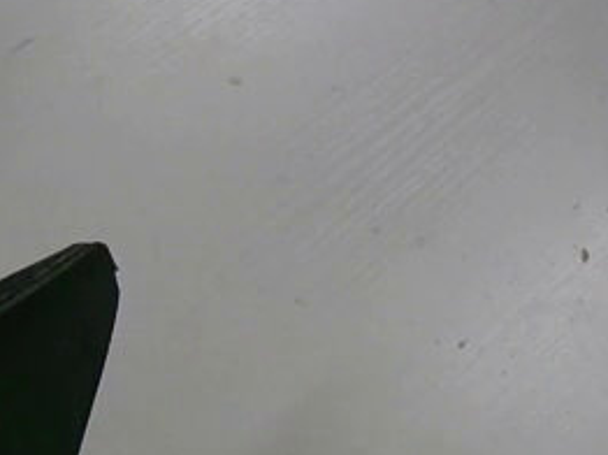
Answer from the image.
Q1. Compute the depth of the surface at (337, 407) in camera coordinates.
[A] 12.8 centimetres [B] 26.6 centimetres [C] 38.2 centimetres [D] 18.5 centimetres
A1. C

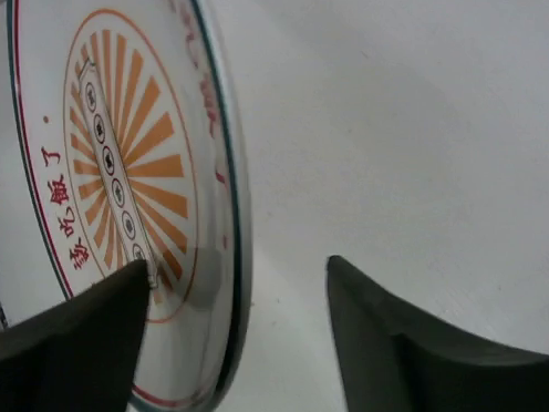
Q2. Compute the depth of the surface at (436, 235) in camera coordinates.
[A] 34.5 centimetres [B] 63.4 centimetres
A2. A

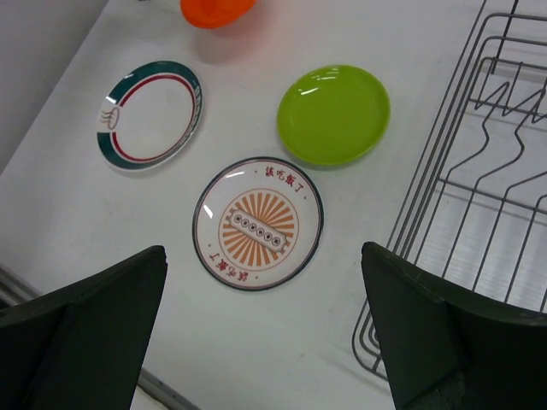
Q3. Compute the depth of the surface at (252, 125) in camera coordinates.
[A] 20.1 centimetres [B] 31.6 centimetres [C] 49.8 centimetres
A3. C

